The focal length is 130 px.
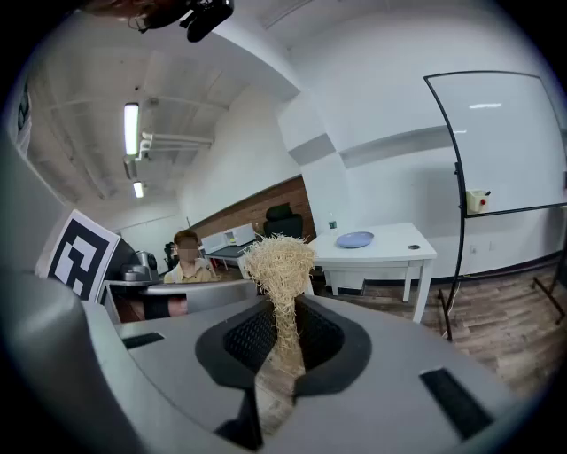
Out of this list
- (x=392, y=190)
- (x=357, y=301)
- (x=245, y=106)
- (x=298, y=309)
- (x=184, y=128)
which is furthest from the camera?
(x=184, y=128)

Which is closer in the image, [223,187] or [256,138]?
[256,138]

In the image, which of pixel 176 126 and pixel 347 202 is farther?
pixel 176 126

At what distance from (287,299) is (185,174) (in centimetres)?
460.5

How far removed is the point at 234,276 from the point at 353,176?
268.6cm

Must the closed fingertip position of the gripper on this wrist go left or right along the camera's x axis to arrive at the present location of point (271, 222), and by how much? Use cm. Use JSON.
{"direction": "left", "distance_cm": 15.6}

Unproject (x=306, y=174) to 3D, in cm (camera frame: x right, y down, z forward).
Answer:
(21.5, -53.6, 128.1)

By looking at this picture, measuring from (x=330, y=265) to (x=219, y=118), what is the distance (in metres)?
2.945

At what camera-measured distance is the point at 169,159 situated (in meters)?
2.463

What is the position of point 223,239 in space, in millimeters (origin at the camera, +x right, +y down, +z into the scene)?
(-948, 188, 1943)

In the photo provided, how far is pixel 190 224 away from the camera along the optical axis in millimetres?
3840

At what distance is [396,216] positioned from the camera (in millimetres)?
1031

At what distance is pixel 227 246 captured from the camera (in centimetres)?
195.5

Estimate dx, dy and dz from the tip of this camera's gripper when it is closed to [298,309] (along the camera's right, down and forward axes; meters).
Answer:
(0.016, 0.009, -0.015)

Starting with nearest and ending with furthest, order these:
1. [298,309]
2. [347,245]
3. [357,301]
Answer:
[298,309]
[347,245]
[357,301]

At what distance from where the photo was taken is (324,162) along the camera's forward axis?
1150 millimetres

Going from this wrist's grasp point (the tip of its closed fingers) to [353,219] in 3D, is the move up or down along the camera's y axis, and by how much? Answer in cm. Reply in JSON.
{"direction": "up", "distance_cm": 12.7}

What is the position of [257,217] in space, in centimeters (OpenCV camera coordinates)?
(-46.0, -16.2, 215.6)

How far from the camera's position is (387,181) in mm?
1011

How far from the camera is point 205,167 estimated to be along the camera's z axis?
249.8 centimetres

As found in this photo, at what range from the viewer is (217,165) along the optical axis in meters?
2.232

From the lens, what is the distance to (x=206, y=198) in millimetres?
2738

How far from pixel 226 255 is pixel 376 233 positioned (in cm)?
148.4

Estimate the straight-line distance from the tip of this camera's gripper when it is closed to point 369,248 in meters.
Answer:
0.732

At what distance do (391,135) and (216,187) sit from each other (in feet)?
9.019

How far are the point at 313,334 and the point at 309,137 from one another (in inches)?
50.29

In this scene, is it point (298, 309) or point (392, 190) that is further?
point (392, 190)
